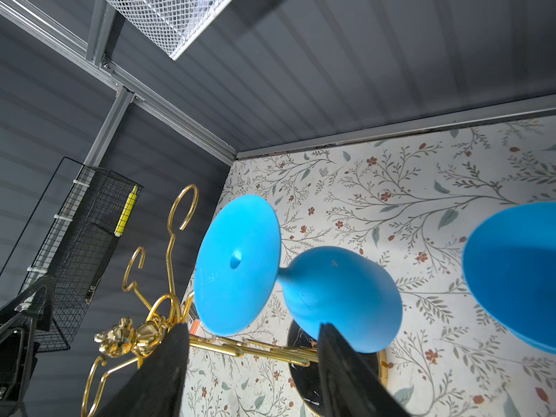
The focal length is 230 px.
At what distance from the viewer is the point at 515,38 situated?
0.973 feet

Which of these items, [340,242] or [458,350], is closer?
[458,350]

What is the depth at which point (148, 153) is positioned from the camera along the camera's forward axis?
671 millimetres

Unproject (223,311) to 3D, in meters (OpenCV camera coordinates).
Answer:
(-0.030, 0.052, 0.124)

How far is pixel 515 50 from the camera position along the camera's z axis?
12.13 inches

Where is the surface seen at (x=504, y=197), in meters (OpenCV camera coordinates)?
(0.277, -0.014, 0.321)

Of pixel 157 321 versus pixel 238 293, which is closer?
pixel 238 293

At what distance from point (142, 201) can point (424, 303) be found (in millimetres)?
704

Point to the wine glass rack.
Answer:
(129,339)

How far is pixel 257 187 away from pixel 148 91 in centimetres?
40.7

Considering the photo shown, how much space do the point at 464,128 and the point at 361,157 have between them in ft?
0.501

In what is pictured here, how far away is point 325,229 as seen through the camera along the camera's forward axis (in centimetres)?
47.2

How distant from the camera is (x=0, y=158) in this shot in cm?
45.5

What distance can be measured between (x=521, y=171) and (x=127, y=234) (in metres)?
0.818

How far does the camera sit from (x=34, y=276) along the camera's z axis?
0.495m

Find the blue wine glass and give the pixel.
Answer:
(340, 300)

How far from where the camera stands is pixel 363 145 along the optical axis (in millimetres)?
482

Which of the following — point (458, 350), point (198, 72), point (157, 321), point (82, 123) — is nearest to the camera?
point (157, 321)

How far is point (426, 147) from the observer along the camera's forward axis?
40.2 centimetres
